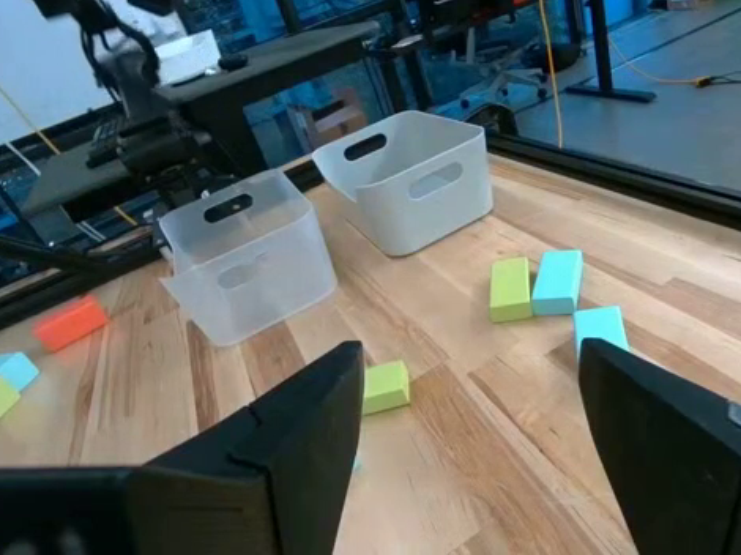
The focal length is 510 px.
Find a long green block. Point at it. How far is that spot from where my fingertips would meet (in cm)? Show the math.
Where the fingertips would meet: pixel (479, 360), depth ≈ 10.9 cm
Long green block: pixel (508, 276), depth ≈ 39.4 cm
Forward = object depth - fingertip depth = 39.4 - 10.9 = 28.5 cm
Right of the fingertips ≈ 5.0 cm
Down from the fingertips ≈ -1.6 cm
Total distance = √(forward² + right² + down²) = √(28.5² + 5.0² + (-1.6)²) = 29.0 cm
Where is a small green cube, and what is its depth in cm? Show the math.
Location: (385, 379)
Edges: (386, 363), (386, 409)
Size in pixels = 409 - 363 = 46 px
True size ≈ 3.1 cm
Distance = focal length · true size / size in pixels = 510 · 3.1 / 46 = 34.4 cm
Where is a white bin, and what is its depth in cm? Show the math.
Location: (253, 264)
Edges: (173, 292), (315, 221)
Size in pixels = √((315 - 173)² + (292 - 221)²) = 159 px
True size ≈ 12.8 cm
Distance = focal length · true size / size in pixels = 510 · 12.8 / 159 = 41.1 cm
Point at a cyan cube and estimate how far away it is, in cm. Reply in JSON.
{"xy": [11, 366], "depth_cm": 48.8}
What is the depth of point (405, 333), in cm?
39.6
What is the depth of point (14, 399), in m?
0.48
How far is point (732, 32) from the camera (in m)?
3.60
